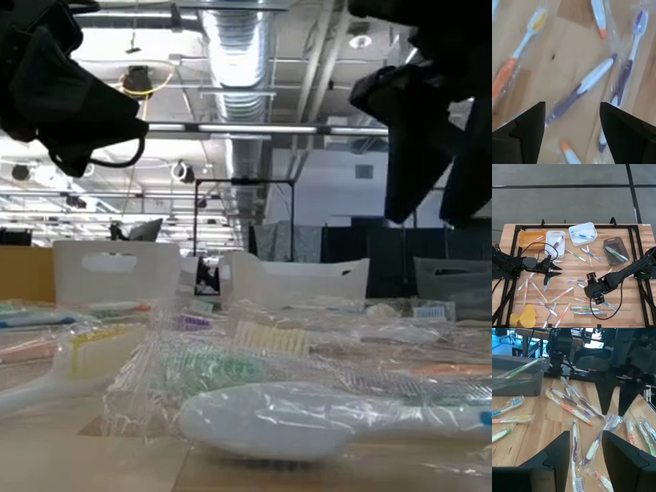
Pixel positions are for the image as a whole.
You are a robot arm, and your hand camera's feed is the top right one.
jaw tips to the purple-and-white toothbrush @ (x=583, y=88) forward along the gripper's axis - 70 millimetres
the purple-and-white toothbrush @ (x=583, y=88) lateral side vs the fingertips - right
